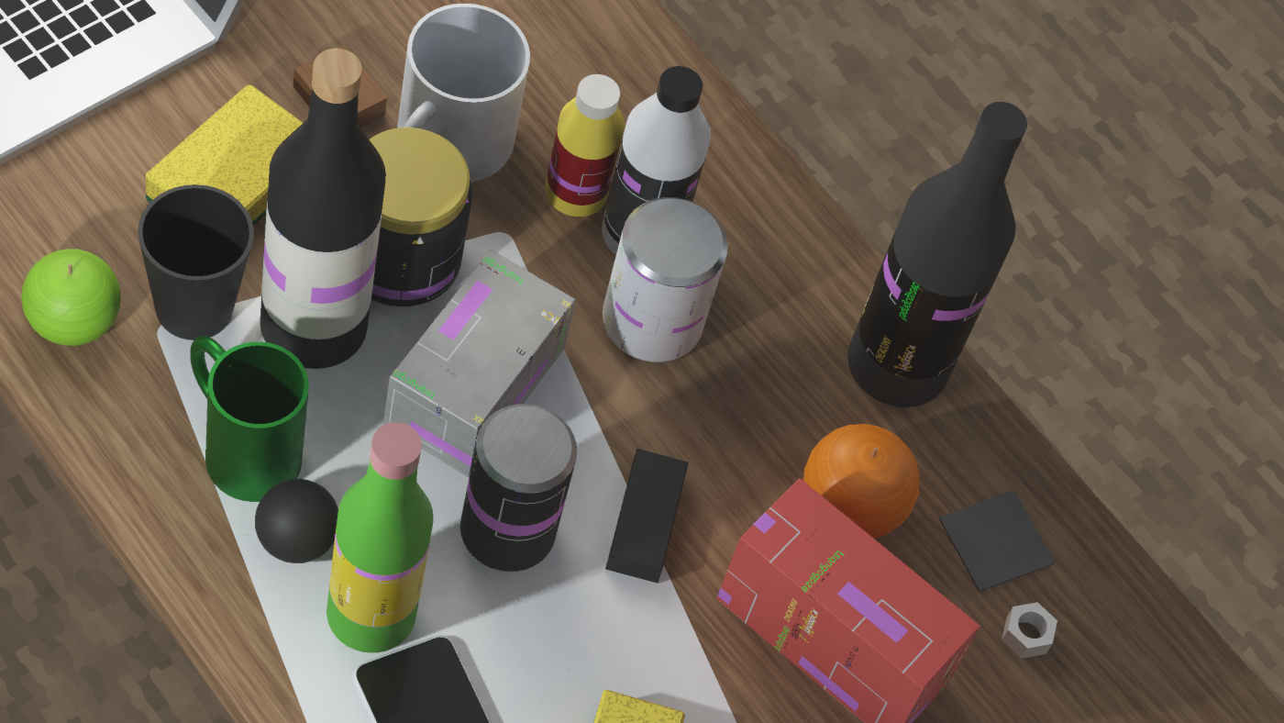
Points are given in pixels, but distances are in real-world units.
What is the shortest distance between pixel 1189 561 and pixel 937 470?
1.167 m

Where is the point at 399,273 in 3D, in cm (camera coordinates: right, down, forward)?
(-17.0, -6.1, 197.3)

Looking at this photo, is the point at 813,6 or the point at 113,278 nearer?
the point at 113,278

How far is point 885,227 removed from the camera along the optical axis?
3275mm

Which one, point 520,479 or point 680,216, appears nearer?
point 520,479

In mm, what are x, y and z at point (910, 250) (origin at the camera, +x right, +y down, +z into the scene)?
(180, -74, 1894)

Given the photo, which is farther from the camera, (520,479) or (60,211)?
(60,211)

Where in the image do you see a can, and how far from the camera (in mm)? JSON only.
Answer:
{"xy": [517, 487], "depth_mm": 1818}

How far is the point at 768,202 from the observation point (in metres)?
2.111

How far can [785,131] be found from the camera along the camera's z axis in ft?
10.908

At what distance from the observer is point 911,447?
2.019 metres

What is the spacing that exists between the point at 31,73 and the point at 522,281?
0.405 meters

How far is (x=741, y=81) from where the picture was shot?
3.354 m

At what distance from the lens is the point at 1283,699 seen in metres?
3.032

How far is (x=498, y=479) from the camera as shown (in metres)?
1.819

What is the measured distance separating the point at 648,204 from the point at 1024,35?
5.223ft

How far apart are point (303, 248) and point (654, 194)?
0.892 ft

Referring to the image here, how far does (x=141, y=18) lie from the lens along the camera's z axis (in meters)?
2.097
